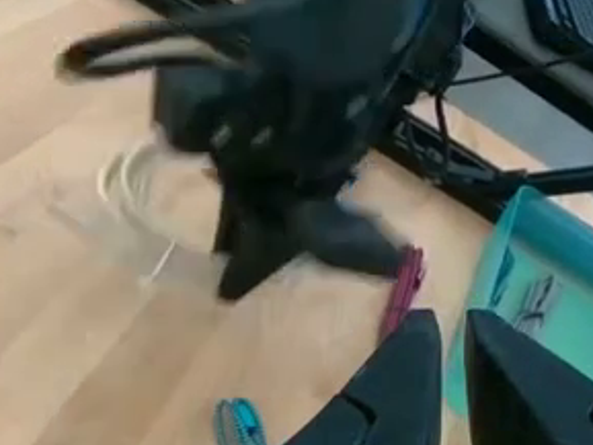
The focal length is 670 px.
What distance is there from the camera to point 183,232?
51.9 centimetres

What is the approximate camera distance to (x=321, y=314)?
51.8 centimetres

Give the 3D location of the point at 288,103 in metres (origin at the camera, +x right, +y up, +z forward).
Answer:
(-0.003, 0.054, 0.303)

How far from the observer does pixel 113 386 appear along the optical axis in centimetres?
41.9

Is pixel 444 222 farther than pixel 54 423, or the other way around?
pixel 444 222

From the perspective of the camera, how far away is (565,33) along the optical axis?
0.916 meters

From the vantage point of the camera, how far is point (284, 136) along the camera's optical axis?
315mm

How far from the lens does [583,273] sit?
67.1cm

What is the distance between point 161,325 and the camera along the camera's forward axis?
46.0 centimetres

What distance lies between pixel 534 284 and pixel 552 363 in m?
0.597

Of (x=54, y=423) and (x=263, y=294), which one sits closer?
(x=54, y=423)

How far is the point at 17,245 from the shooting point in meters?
0.459

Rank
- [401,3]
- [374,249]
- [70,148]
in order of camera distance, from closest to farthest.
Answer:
[401,3]
[374,249]
[70,148]

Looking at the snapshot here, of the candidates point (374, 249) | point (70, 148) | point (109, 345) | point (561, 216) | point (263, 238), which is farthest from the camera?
point (561, 216)

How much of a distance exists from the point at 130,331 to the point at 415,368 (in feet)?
1.276

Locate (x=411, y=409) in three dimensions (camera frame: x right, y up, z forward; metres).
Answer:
(0.012, -0.020, 0.070)

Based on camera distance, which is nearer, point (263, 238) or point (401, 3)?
point (401, 3)

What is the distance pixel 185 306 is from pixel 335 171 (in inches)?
7.61

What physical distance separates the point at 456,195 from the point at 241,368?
0.334 meters

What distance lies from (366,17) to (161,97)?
111mm

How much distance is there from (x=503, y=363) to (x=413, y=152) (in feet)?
2.032

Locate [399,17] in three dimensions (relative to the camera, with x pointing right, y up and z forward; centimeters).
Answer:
(4.0, 7.9, 25.3)

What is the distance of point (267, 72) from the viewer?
290mm
